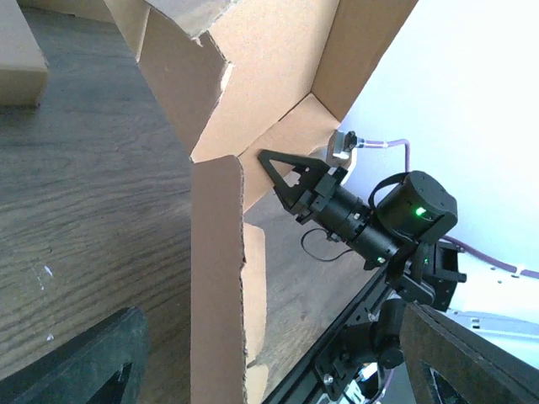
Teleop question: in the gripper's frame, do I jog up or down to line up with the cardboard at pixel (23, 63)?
up

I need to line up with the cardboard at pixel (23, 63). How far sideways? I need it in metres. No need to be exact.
left 0.25

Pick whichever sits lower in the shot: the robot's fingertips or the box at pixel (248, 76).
the robot's fingertips

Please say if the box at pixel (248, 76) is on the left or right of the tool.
left

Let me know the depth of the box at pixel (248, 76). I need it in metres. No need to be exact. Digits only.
0.30

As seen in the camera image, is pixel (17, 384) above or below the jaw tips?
below

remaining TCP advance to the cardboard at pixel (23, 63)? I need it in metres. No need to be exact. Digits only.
0.29

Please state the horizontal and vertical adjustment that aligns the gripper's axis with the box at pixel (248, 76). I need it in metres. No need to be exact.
left 0.02, up 0.05

